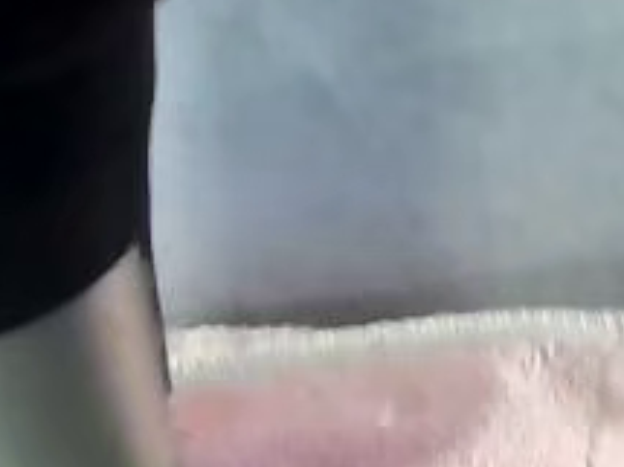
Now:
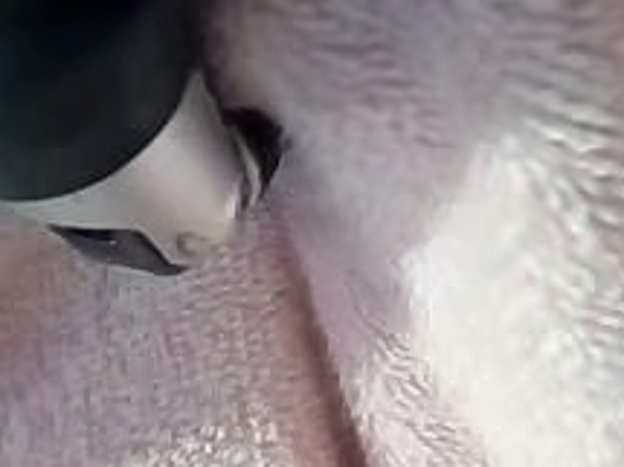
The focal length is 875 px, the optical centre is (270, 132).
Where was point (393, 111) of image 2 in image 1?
out of view
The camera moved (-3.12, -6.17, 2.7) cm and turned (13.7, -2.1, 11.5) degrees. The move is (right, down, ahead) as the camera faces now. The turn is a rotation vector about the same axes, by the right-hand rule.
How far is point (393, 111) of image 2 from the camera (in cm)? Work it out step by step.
Same point in image 1: out of view, so can't triangulate
Depth ≈ 7.9 cm
